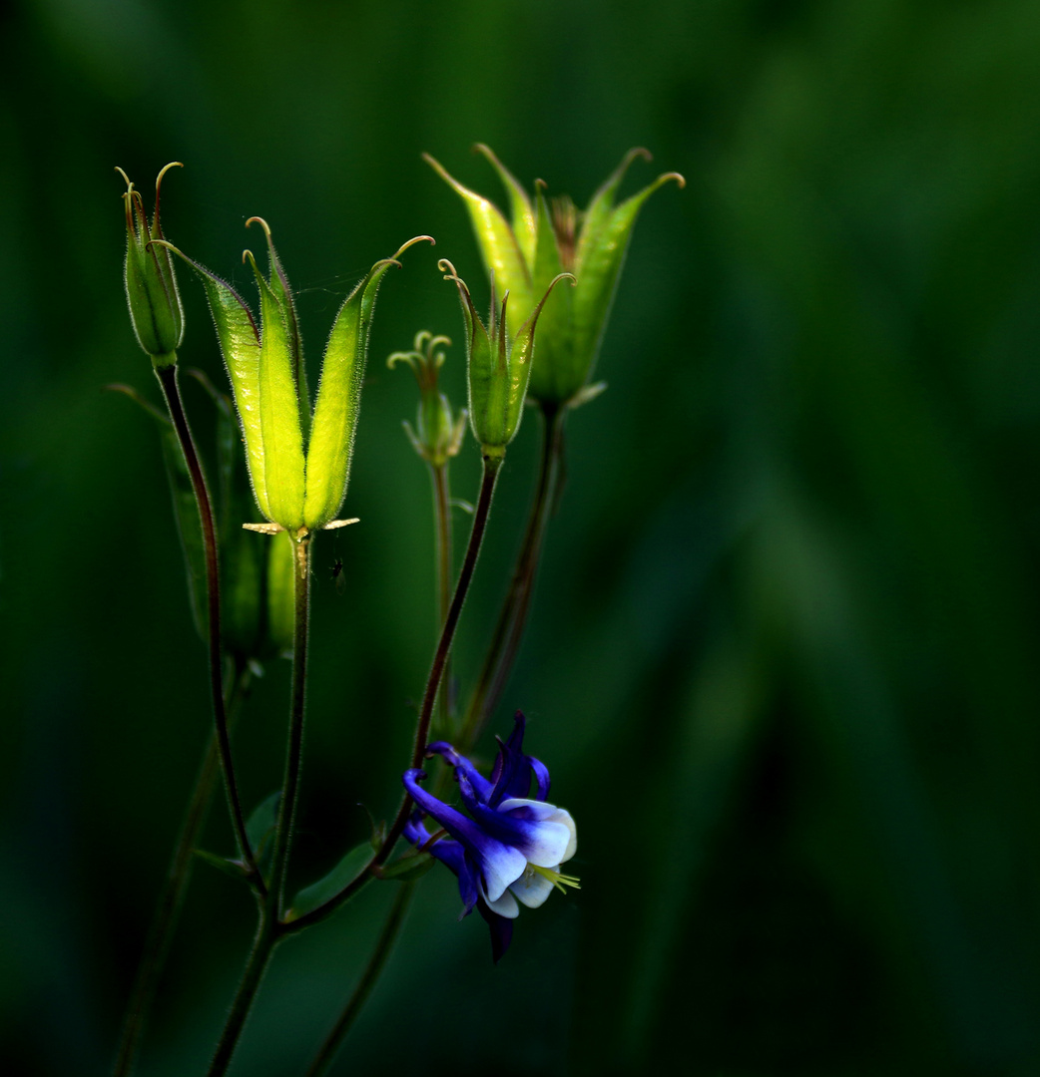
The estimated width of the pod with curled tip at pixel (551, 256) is 1.0 in.
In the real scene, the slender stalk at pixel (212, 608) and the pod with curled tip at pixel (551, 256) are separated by 2.3 in, point to point.
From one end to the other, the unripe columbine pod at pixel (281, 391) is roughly 1.2 in.
